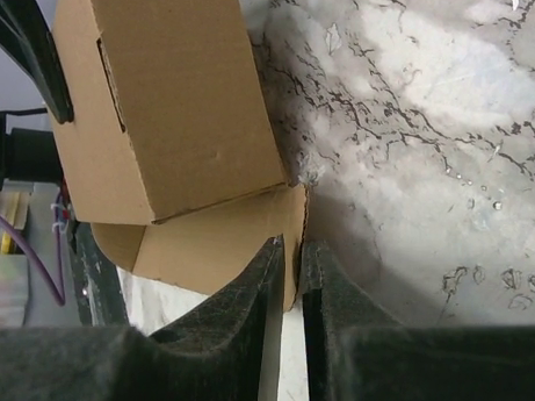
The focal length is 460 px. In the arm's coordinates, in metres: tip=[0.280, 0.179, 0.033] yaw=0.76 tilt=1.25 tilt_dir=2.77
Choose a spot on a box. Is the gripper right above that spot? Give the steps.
Box: at (167, 149)
Spot straight below the gripper: (342, 246)
Gap right in the picture ~ -0.021 m
Gap up in the picture ~ 0.031 m
Picture right, in the arm's axes = (cos(yaw), sin(yaw)) = (cos(0.76), sin(0.76)) = (0.725, 0.689)
Picture up, in the arm's axes = (-sin(yaw), cos(yaw)) = (-0.689, 0.725)
Move = gap right * picture right + gap up * picture up = -0.021 * (0.725, 0.689) + 0.031 * (-0.689, 0.725) = (-0.037, 0.008) m
Goal = tip + move = (0.280, 0.179) + (-0.037, 0.008) = (0.243, 0.187) m
Length of the move = sqrt((-0.037)**2 + 0.008**2) = 0.038 m
Lined up (within 0.02 m)? 0.038 >= 0.02, so no
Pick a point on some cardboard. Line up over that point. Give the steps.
Cardboard: at (195, 251)
Spot straight below the gripper: (342, 246)
Gap right in the picture ~ -0.113 m
Gap up in the picture ~ 0.000 m
Picture right, in the arm's axes = (cos(yaw), sin(yaw)) = (cos(0.76), sin(0.76)) = (0.725, 0.689)
Picture up, in the arm's axes = (-sin(yaw), cos(yaw)) = (-0.689, 0.725)
Move = gap right * picture right + gap up * picture up = -0.113 * (0.725, 0.689) + 0.000 * (-0.689, 0.725) = (-0.082, -0.078) m
Goal = tip + move = (0.280, 0.179) + (-0.082, -0.078) = (0.198, 0.101) m
Length of the move = sqrt((-0.082)**2 + (-0.078)**2) = 0.113 m
Lined up already (within 0.02 m)? 0.113 >= 0.02, so no
